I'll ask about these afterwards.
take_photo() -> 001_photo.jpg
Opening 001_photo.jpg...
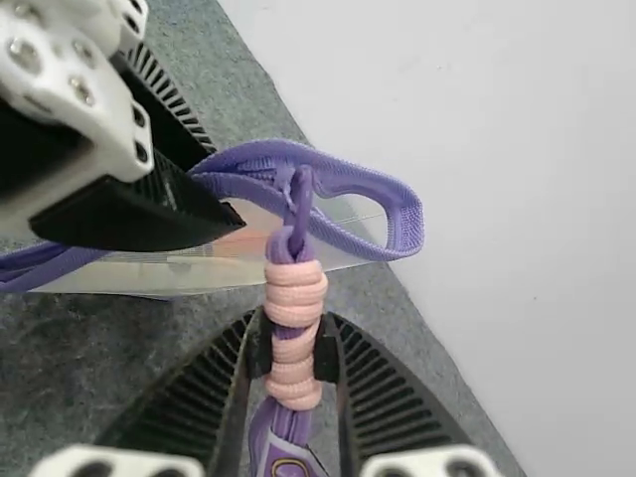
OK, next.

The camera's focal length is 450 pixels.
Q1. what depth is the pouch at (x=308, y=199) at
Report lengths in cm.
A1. about 13.3 cm

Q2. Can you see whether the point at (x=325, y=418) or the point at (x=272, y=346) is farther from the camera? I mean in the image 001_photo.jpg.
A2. the point at (x=325, y=418)

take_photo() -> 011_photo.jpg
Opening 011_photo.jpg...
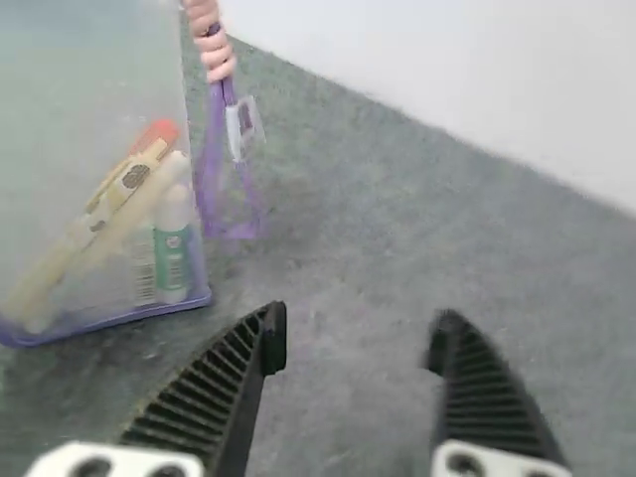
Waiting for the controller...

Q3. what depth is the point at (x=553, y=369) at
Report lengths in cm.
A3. about 33.4 cm

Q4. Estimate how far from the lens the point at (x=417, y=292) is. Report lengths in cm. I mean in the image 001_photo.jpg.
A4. about 55.4 cm

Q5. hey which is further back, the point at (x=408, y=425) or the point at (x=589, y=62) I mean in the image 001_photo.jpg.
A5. the point at (x=589, y=62)

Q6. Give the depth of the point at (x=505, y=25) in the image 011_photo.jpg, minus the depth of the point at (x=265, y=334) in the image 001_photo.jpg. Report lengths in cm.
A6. 29.0 cm

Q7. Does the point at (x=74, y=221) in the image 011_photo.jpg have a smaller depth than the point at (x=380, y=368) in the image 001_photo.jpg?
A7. no

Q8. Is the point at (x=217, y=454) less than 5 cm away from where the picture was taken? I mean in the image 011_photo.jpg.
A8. no

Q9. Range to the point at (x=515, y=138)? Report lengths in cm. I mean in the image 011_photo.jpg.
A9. about 47.7 cm

